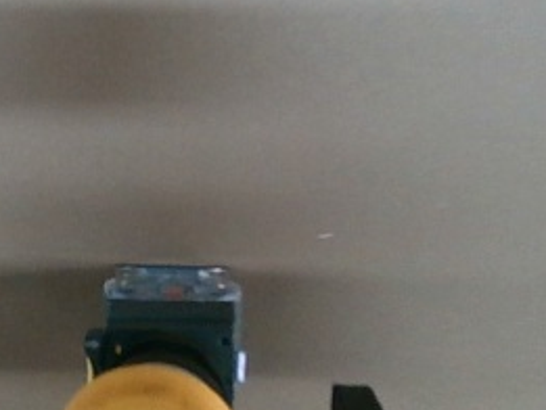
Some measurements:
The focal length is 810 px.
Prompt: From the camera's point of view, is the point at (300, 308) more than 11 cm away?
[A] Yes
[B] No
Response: A

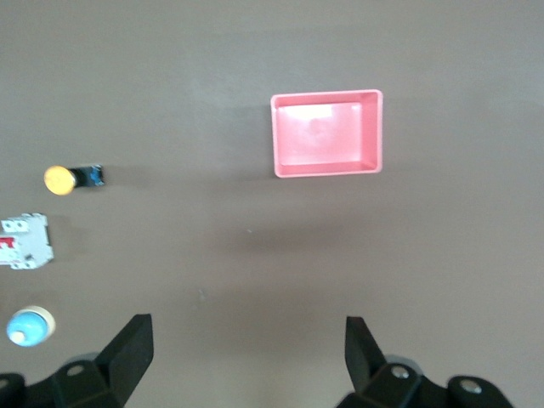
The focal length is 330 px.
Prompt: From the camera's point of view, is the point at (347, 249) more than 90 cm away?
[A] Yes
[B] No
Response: B

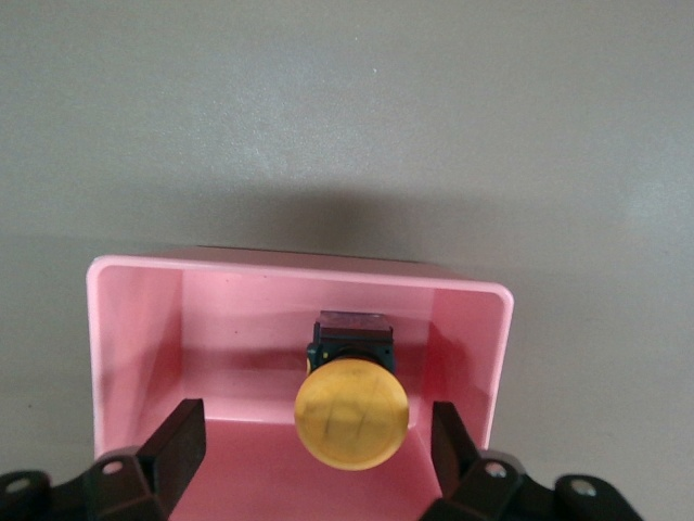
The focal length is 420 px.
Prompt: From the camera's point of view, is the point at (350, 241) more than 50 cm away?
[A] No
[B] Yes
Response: A

